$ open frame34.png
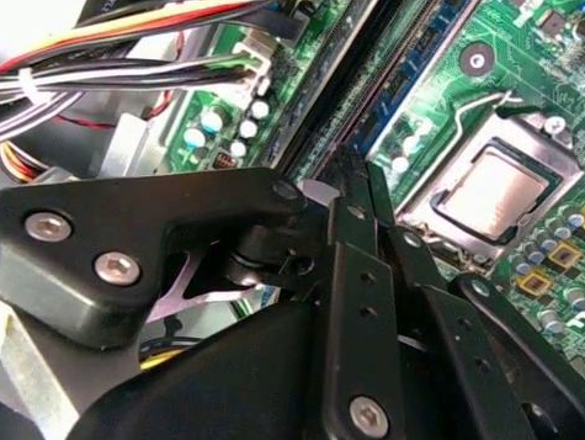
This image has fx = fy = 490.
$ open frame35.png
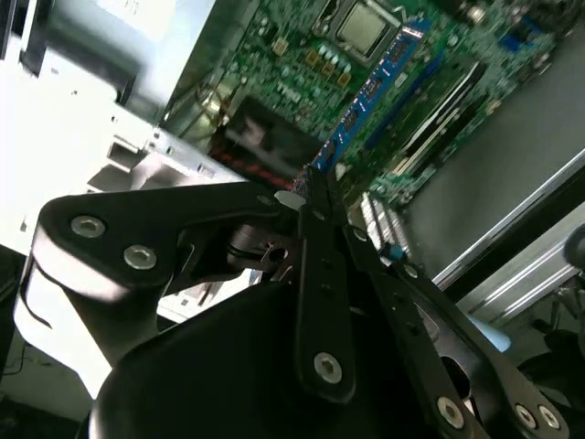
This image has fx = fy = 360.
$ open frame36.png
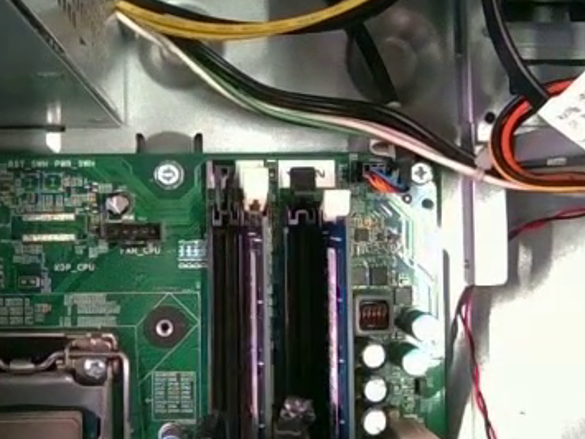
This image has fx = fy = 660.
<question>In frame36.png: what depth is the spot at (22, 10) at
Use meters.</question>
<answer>0.080 meters</answer>
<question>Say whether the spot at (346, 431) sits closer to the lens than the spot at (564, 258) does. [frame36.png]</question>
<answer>yes</answer>
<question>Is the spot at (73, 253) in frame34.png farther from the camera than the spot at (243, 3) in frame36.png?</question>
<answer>no</answer>
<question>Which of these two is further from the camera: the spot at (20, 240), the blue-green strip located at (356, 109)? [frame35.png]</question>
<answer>the spot at (20, 240)</answer>
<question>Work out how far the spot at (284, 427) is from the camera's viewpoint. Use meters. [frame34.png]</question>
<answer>0.067 meters</answer>
